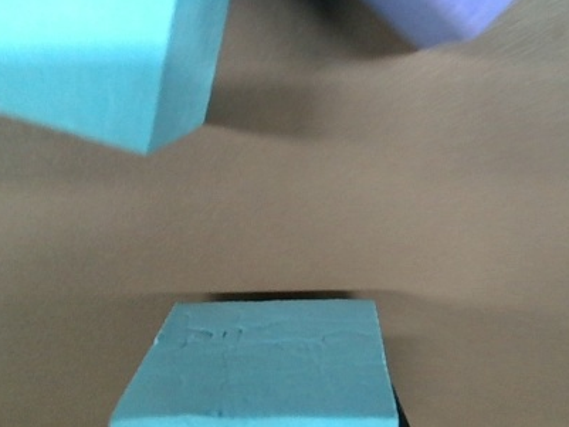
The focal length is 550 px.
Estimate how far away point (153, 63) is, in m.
0.104
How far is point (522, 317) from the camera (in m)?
0.177
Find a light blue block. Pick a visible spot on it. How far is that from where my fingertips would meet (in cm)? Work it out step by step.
Where the fingertips would meet: at (269, 404), depth: about 16.4 cm
Light blue block: at (256, 426), depth: about 11.0 cm
Ahead = object depth - fingertip depth = 11.0 - 16.4 = -5.4 cm
Right of the fingertips: about 0.1 cm
Down from the fingertips: about -1.5 cm
Distance = sqrt(ahead^2 + right^2 + down^2) = sqrt((-5.4)^2 + 0.1^2 + (-1.5)^2) = 5.6 cm
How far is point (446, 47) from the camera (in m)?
0.157
